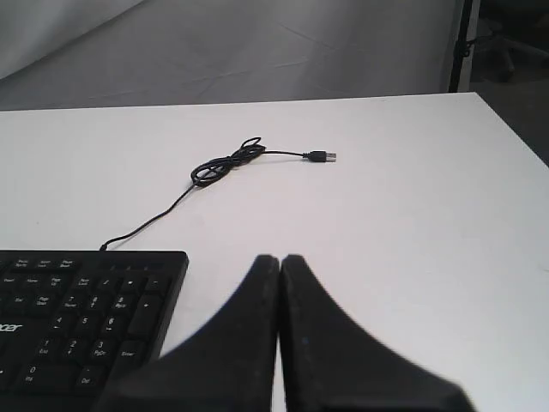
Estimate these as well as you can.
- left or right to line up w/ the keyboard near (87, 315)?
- left
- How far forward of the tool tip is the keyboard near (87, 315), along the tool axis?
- 158 millimeters
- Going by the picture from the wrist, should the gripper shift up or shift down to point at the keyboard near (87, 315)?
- down
